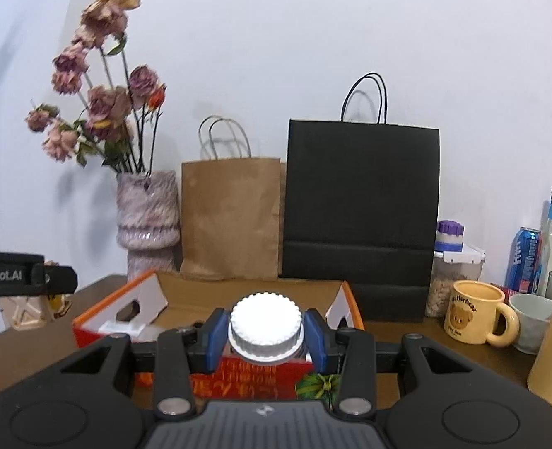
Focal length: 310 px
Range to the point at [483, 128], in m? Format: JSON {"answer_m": 0.515}
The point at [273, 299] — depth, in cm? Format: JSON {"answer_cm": 15.0}
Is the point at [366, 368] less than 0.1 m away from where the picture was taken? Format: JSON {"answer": true}
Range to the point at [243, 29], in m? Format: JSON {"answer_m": 0.570}
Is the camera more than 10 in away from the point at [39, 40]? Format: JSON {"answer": true}
